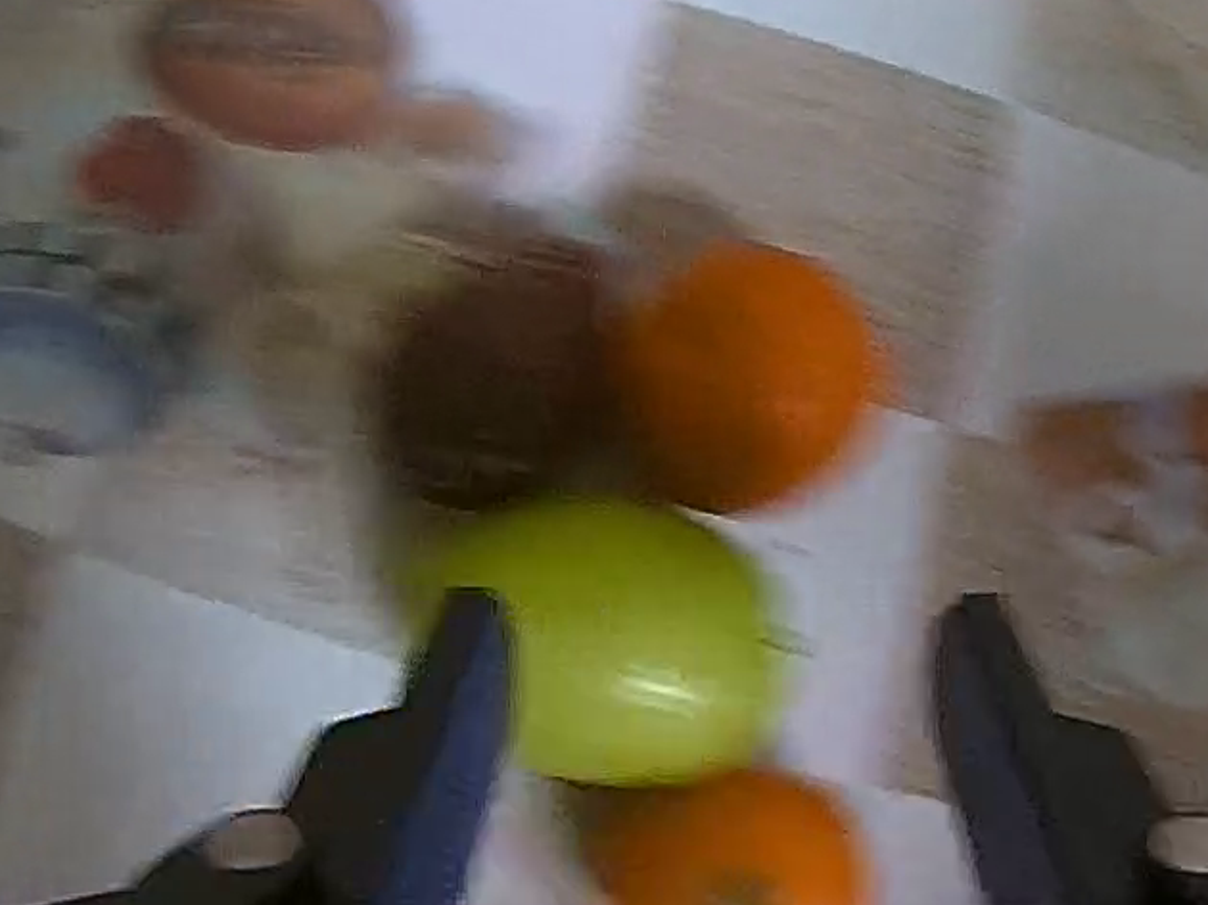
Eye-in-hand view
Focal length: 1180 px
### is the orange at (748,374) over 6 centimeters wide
no

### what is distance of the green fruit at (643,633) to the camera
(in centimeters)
Maybe 14.1 centimeters.

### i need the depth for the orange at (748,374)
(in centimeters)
The orange at (748,374) sits about 15.8 centimeters away.

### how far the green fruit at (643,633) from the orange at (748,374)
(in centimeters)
3.8 centimeters

